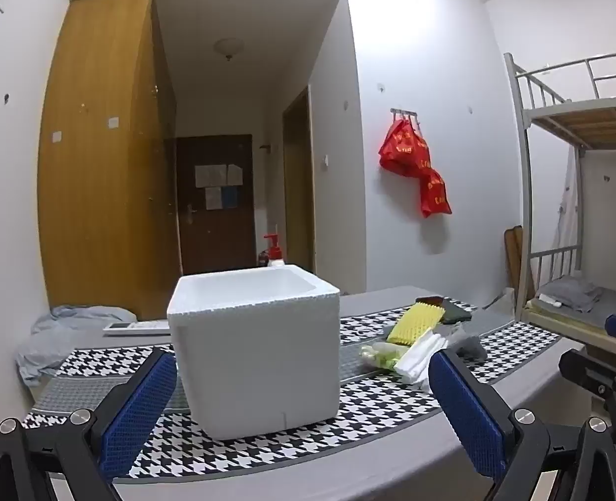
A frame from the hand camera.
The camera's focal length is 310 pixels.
Of the spot at <157, 325> and the spot at <337, 66>, the lower depth value goes to the spot at <157, 325>.
Between the spot at <303, 402> and the spot at <248, 23>, the more distant from the lens is the spot at <248, 23>.
Of the spot at <54, 366> and the spot at <313, 397>, the one farther from the camera is the spot at <54, 366>.
The camera sees the spot at <260, 53> at a depth of 252.7 centimeters.
The spot at <157, 325> lies at a distance from the spot at <54, 366> of about 79.2 centimeters.
